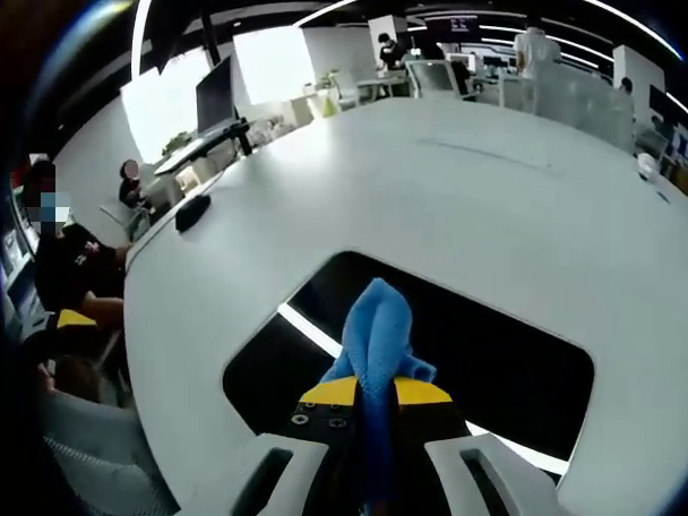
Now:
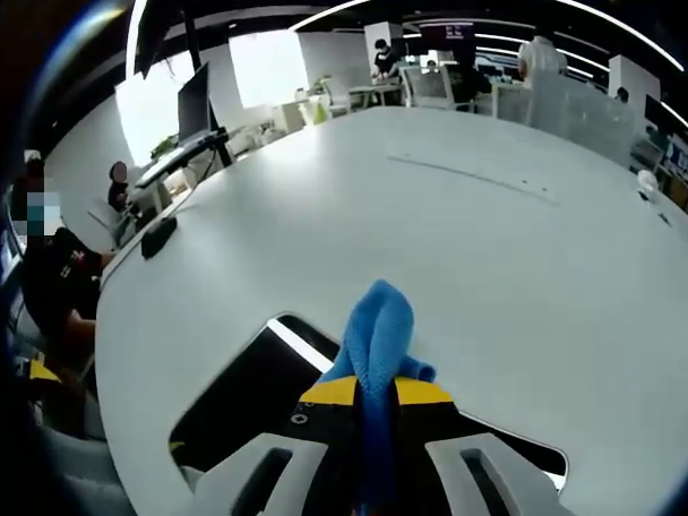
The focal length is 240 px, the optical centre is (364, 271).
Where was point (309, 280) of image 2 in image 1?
[361, 227]
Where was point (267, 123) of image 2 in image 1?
[276, 119]
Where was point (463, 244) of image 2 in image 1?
[484, 201]
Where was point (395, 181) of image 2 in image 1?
[421, 157]
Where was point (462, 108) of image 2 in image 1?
[469, 98]
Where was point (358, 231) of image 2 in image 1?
[397, 192]
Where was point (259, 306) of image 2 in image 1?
[318, 249]
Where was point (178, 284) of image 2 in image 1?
[224, 245]
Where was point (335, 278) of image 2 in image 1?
[384, 225]
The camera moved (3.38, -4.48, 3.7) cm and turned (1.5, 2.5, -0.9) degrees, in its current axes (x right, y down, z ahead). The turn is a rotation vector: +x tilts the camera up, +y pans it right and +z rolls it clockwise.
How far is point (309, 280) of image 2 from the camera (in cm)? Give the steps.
Same point in image 1: (361, 227)
Lens distortion: small
Corrected for the turn = (361, 227) rotated by (-1.5, -2.5, 0.9) degrees = (351, 233)
Disparity in y = 233 - 280 = -47 px
Pixels from centre = 233 - 271 = -38 px
Depth = (focal length * move down - pixels from centre * move ahead) / disparity = (240 * (-4.48) - (-38) * 3.7) / (-47) = (-1075.2 - (-140.6)) / (-47) = -934.6 / (-47) = 19.9 cm
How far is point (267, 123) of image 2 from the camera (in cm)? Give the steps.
Same point in image 1: (276, 119)
Lens distortion: too large to triangulate
Depth by eye: about 381.3 cm
